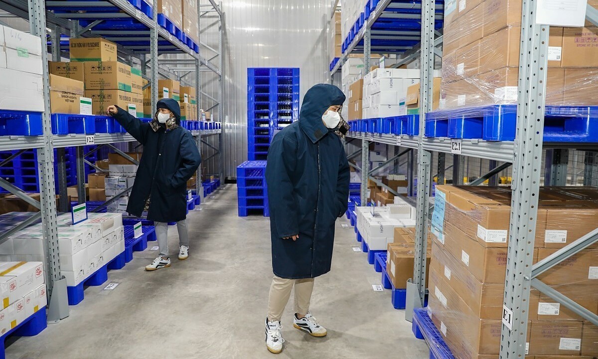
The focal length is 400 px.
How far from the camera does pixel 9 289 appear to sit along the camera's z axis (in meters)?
3.05

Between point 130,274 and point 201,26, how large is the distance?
371 inches

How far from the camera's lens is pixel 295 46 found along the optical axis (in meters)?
12.2

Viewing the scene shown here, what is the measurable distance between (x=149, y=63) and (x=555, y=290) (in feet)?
31.4

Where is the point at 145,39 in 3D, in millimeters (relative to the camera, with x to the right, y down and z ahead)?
(-2708, -2470, 7133)

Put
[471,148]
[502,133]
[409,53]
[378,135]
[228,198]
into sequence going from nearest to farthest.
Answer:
[502,133] → [471,148] → [378,135] → [409,53] → [228,198]

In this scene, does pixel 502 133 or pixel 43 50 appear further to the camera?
pixel 43 50

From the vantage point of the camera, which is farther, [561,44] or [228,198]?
[228,198]

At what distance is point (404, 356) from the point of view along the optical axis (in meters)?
3.20

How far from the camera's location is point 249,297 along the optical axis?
4.27 meters

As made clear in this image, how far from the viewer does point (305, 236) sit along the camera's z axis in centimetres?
305

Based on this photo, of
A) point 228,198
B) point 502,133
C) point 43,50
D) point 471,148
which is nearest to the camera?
point 502,133

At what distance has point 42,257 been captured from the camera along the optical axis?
3820mm

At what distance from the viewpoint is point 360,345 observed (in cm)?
335

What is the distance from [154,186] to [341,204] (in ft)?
8.83

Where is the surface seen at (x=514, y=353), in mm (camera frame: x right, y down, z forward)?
(1074, 866, 2012)

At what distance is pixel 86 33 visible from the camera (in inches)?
251

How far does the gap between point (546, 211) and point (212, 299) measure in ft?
10.6

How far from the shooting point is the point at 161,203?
4922 mm

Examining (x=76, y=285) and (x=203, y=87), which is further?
(x=203, y=87)

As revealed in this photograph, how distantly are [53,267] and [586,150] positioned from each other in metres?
4.56

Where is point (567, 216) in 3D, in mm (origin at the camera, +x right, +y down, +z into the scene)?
(1425, 194, 2139)

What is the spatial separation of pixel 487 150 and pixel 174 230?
581cm
